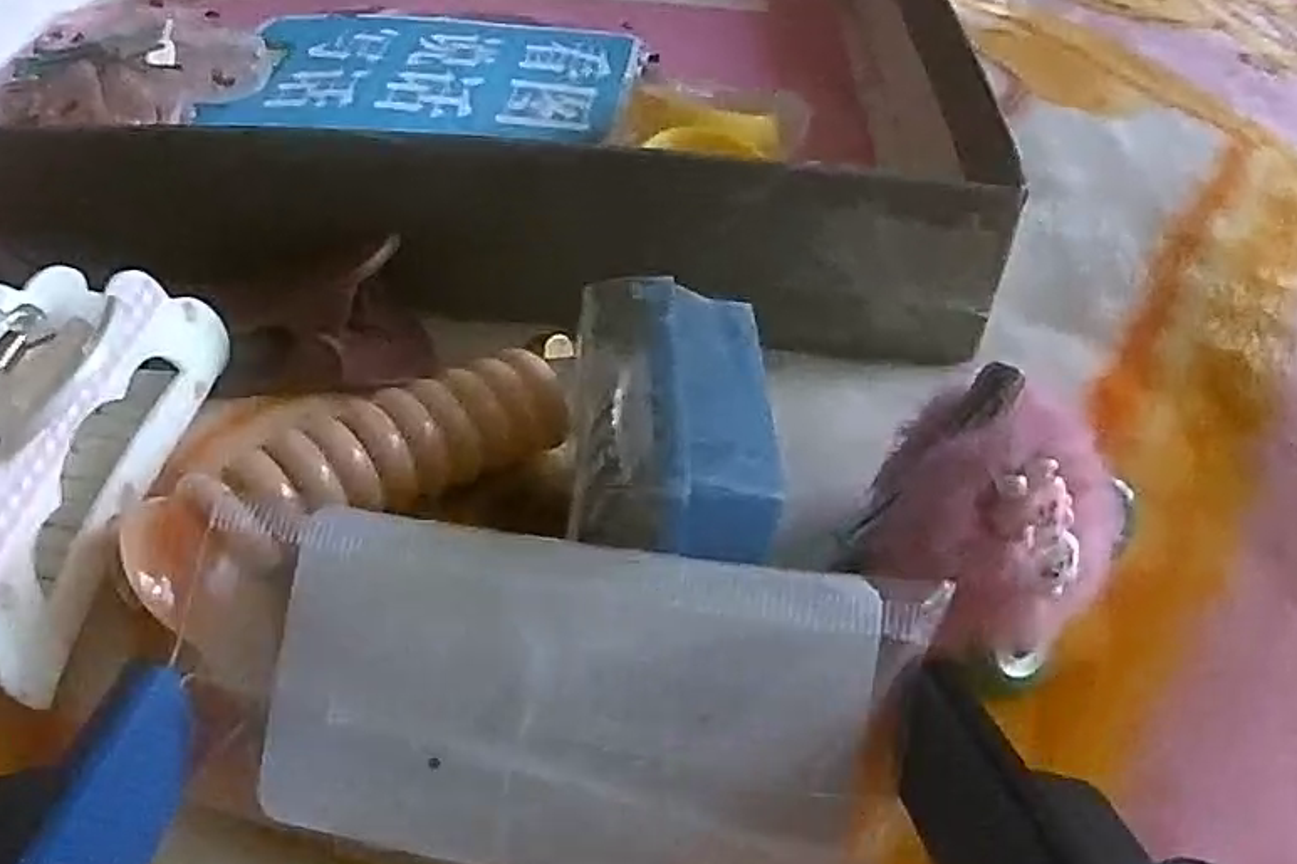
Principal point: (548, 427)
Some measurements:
Estimate the offset from the camera to the peach ridged clip in cm, expressed along x right, y down, z forward. [-2.2, 0.6, 14.4]
What would the coordinates of the blue card be in the camera's reference frame (x right, y down, z forward), in cm? [-2.7, -8.9, 27.4]
